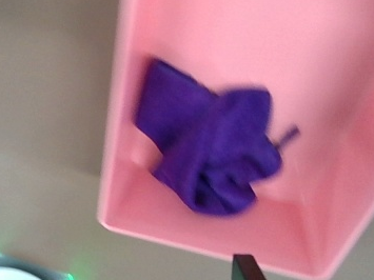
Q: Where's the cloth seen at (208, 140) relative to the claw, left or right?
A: Right
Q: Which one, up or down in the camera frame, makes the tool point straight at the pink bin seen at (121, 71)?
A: Up
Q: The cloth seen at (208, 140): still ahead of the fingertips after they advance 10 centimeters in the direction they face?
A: Yes
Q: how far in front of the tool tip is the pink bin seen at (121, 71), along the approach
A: 17.1 centimeters
